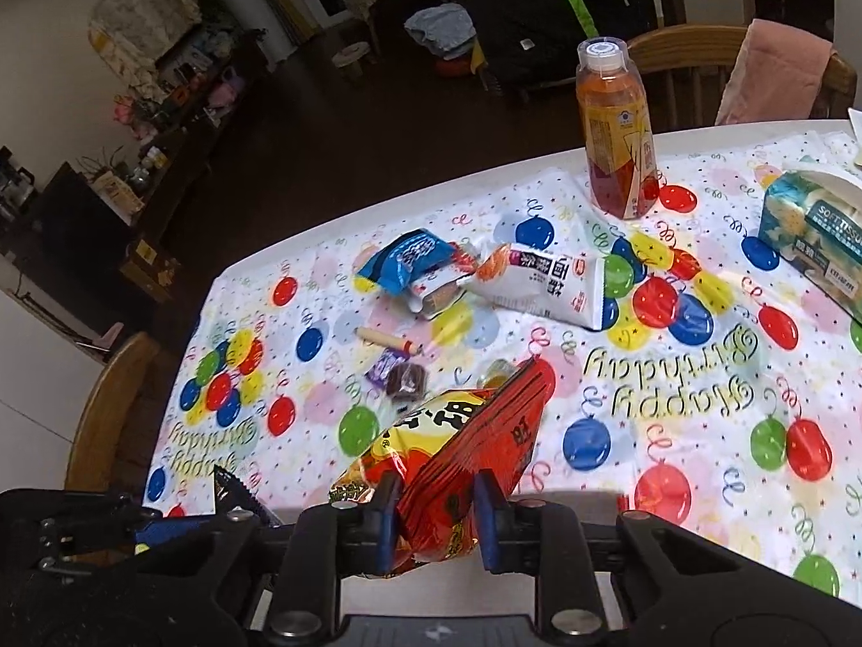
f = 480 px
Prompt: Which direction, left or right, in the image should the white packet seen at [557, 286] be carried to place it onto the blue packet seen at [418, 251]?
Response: left

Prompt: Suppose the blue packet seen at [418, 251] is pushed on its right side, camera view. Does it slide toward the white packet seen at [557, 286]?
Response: no

